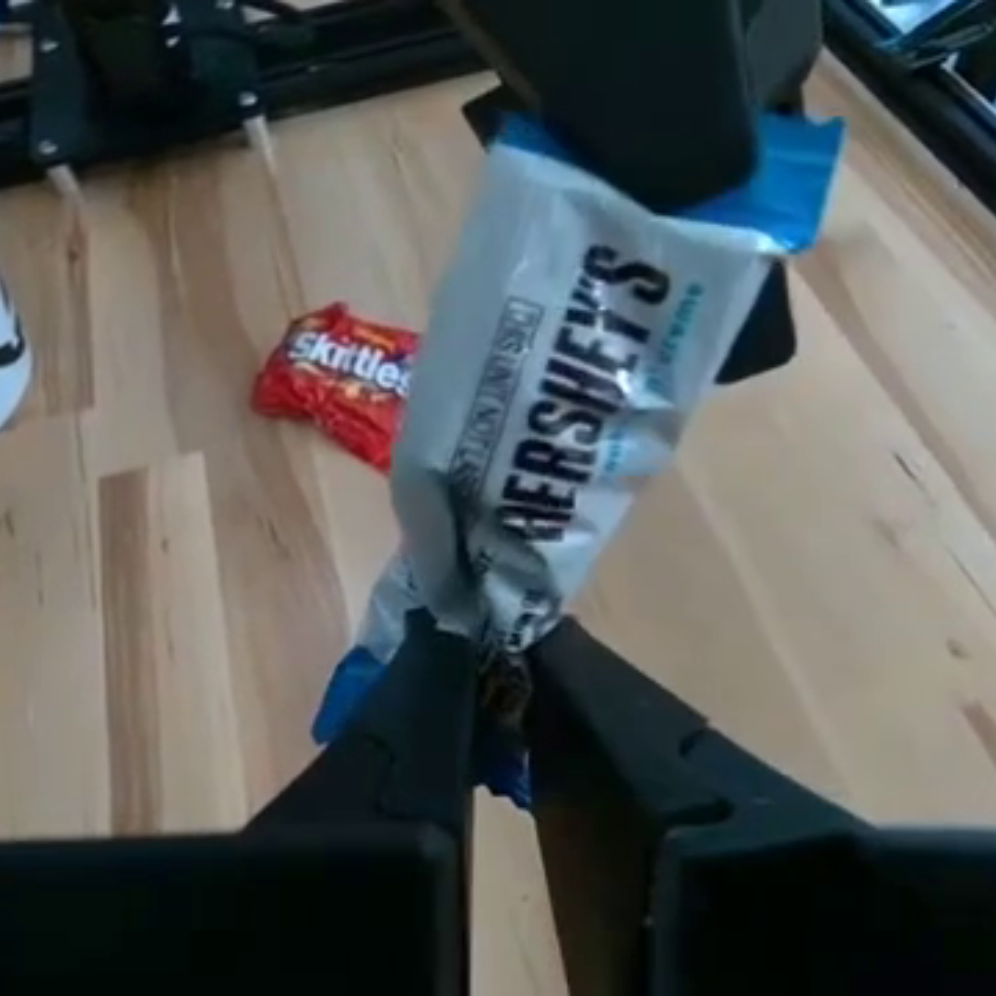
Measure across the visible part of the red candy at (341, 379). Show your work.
Actual size ≈ 4.9 cm
Endpoints: (319, 428), (368, 323)
Apparent size = √((368 − 319)² + (428 − 323)²) = 116 px
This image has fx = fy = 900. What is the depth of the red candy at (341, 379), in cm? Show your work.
Depth = focal length × actual size ÷ apparent size = 900 × 4.9 ÷ 116 = 38.0 cm
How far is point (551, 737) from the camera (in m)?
0.085
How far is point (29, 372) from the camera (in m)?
0.404
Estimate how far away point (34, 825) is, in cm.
28.6
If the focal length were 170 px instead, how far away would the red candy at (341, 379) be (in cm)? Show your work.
Depth = focal length × actual size ÷ apparent size = 170 × 4.9 ÷ 116 = 7.2 cm
